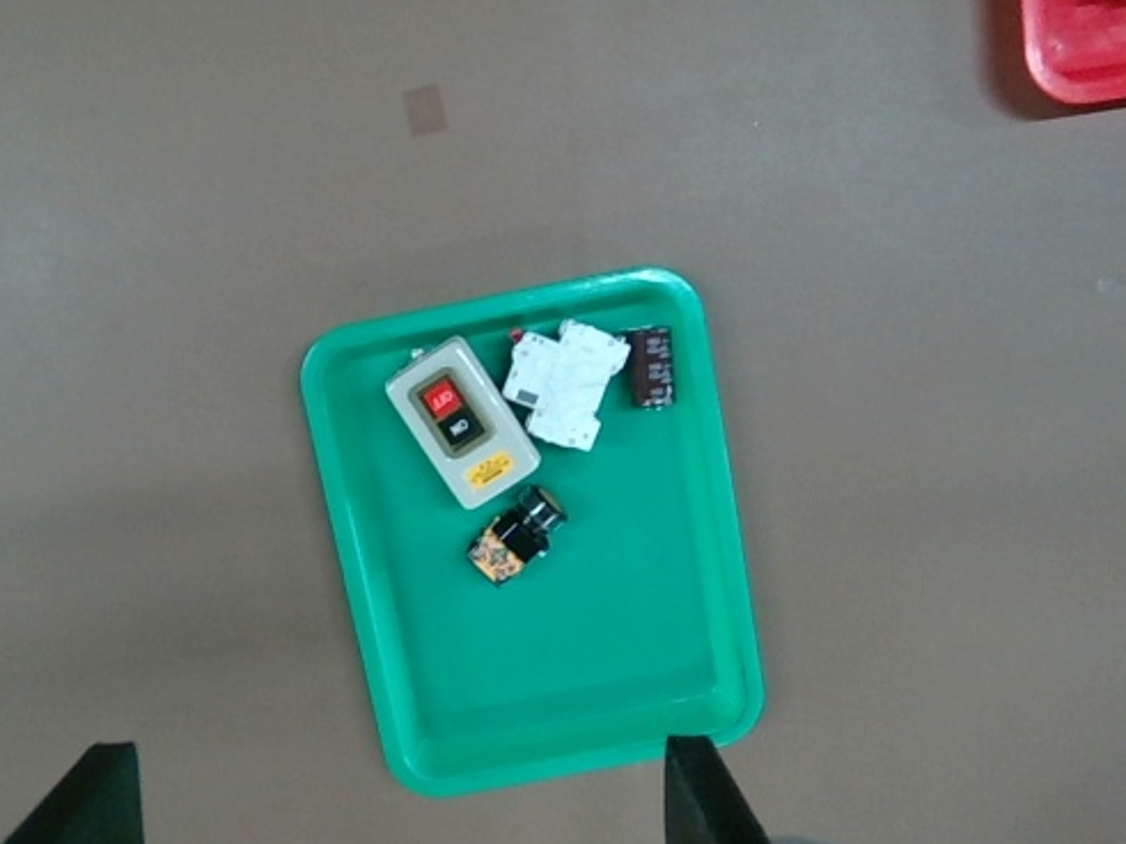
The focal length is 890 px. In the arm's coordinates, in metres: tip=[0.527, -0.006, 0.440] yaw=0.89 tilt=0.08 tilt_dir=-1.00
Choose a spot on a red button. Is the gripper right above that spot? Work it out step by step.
Red button: at (439, 397)
Where the gripper would land: (461, 420)
Gap right in the picture: about -0.014 m
Gap up in the picture: about 0.014 m
Picture right, in the arm's axes = (cos(yaw), sin(yaw)) = (cos(0.89), sin(0.89)) = (0.629, 0.777)
Picture up, in the arm's axes = (-sin(yaw), cos(yaw)) = (-0.777, 0.629)
Move = gap right * picture right + gap up * picture up = -0.014 * (0.629, 0.777) + 0.014 * (-0.777, 0.629) = (-0.020, -0.002) m
New position = tip + move = (0.527, -0.006) + (-0.020, -0.002) = (0.507, -0.008) m
Length of the move = sqrt((-0.020)^2 + (-0.002)^2) = 0.02010 m
Lined up (within 0.02 m)? 0.02010 >= 0.02, so no
